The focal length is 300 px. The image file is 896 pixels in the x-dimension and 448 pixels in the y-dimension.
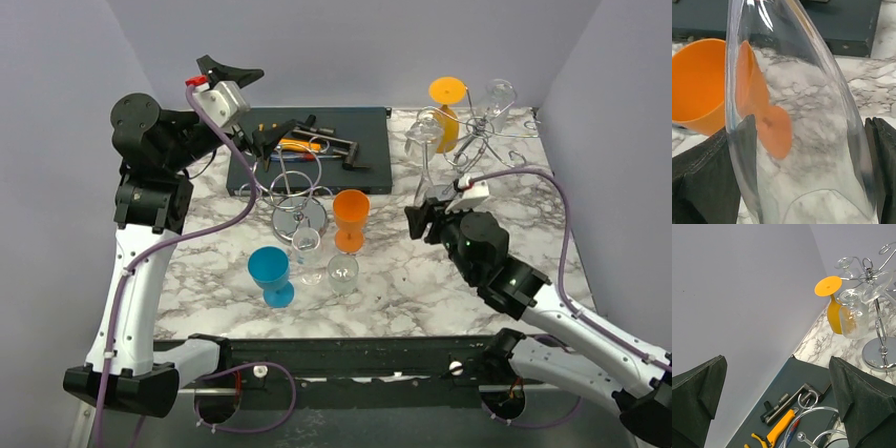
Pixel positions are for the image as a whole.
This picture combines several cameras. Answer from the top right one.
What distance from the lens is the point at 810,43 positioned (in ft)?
0.331

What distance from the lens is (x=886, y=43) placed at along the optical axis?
1.350ft

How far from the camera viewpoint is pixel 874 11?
0.387 m

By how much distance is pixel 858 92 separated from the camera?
39.7cm

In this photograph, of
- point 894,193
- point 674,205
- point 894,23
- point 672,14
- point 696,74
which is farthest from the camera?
point 672,14

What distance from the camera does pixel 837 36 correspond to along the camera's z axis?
1.279ft

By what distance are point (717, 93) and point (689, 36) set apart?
0.220 meters

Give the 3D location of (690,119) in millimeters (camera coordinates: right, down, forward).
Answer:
(-88, 6, 303)

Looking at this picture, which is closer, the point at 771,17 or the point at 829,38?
the point at 771,17

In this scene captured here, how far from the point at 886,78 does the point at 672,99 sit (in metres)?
0.261

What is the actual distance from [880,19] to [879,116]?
157 millimetres

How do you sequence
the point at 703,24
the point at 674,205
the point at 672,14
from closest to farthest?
the point at 674,205 < the point at 703,24 < the point at 672,14

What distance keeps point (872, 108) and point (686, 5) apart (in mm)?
353

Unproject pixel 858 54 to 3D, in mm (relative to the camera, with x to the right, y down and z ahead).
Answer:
(104, -80, 407)

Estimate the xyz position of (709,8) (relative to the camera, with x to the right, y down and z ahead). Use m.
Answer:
(-0.120, -0.169, 0.493)

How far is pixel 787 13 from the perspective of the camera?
0.093 metres

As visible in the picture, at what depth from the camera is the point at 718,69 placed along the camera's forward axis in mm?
317

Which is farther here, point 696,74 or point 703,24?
point 703,24

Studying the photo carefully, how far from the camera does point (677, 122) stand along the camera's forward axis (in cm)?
26.0

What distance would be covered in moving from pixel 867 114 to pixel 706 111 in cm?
19.4

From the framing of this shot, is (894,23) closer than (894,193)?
No

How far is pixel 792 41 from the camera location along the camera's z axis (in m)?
0.098
